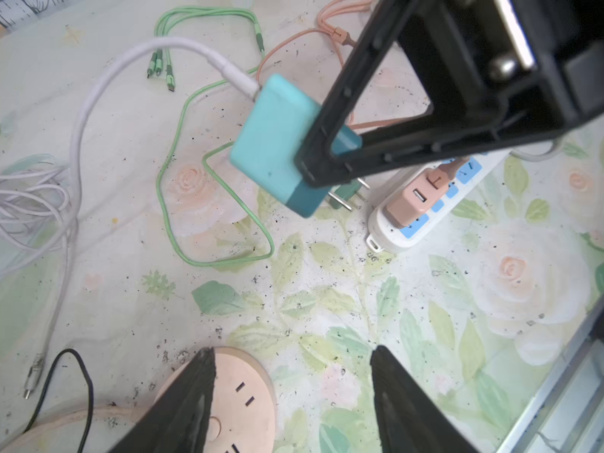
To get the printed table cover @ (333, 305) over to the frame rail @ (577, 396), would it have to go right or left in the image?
Right

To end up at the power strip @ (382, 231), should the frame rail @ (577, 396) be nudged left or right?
Left

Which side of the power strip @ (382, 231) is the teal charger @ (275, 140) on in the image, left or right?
Left

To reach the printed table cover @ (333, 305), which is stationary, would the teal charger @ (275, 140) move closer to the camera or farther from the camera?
Farther

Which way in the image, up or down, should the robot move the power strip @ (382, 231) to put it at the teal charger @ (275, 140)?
Up

